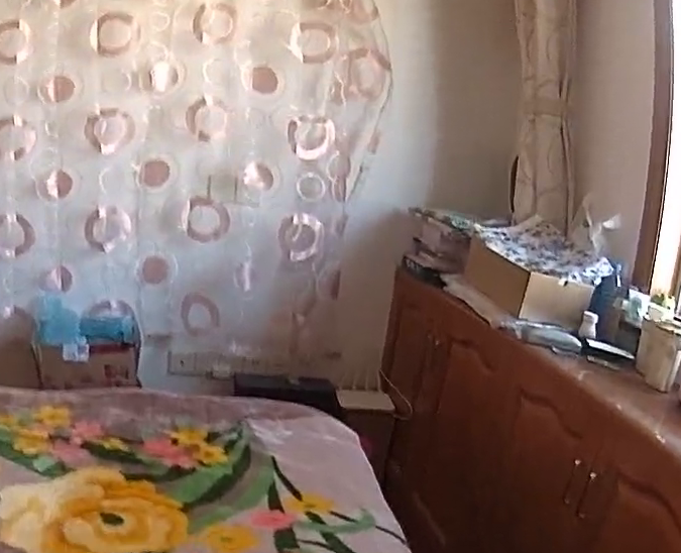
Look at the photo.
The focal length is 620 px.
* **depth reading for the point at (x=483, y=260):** 1.65 m
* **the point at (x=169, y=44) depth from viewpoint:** 1.73 m
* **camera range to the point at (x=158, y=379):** 1.85 m
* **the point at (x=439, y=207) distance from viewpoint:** 2.08 m
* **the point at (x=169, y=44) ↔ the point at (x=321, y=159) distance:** 0.56 m
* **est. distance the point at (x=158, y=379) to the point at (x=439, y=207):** 1.08 m
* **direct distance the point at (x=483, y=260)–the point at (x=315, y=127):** 0.64 m
